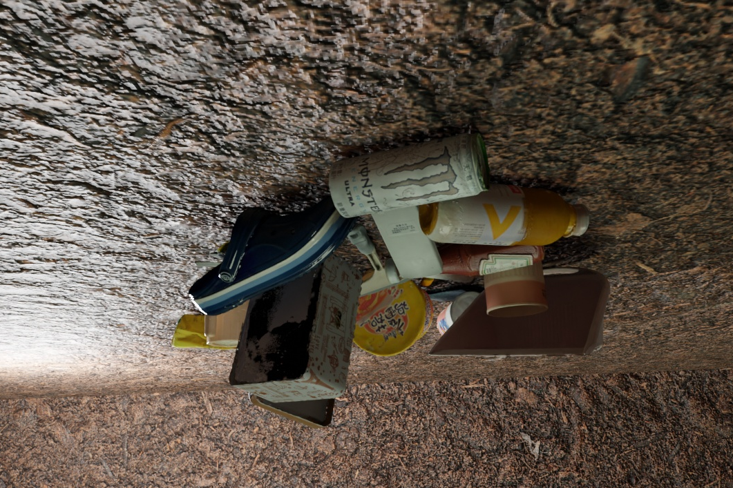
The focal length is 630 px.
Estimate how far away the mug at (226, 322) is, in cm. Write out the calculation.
Edge pixels: (234, 308), (234, 348)
Real size ≈ 6.6 cm
Size in pixels = 348 - 308 = 40 px
Distance from the camera = focal length × real size / size in pixels = 630 × 6.6 / 40 = 104.0 cm
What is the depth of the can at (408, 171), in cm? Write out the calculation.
Edge pixels: (329, 192), (487, 160)
Real size ≈ 15.3 cm
Size in pixels = √((487 - 329)² + (192 - 160)²) = 161 px
Distance from the camera = focal length × real size / size in pixels = 630 × 15.3 / 161 = 59.9 cm
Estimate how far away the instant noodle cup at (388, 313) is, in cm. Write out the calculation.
Edge pixels: (356, 318), (432, 318)
Real size ≈ 12.7 cm
Size in pixels = 432 - 356 = 76 px
Distance from the camera = focal length × real size / size in pixels = 630 × 12.7 / 76 = 105.3 cm
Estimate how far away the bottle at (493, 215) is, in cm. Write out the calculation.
Edge pixels: (419, 215), (589, 215)
Real size ≈ 18.8 cm
Size in pixels = 589 - 419 = 170 px
Distance from the camera = focal length × real size / size in pixels = 630 × 18.8 / 170 = 69.7 cm
